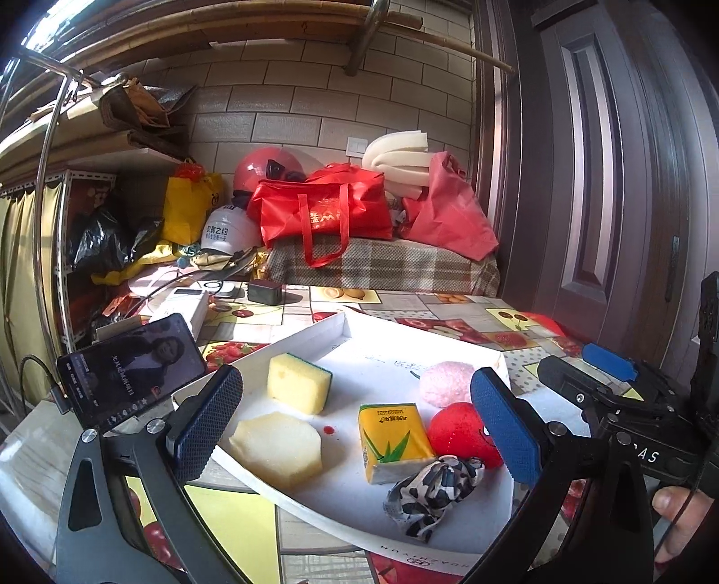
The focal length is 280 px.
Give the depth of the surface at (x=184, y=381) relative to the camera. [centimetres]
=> 23.3 centimetres
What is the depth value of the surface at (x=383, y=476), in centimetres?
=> 17.0 centimetres
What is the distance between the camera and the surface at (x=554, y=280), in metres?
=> 0.819 metres
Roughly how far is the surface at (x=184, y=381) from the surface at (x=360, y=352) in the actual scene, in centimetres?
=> 23.9 centimetres
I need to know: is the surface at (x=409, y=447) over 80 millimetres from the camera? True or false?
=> true
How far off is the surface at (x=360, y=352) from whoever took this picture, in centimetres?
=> 38.9 centimetres
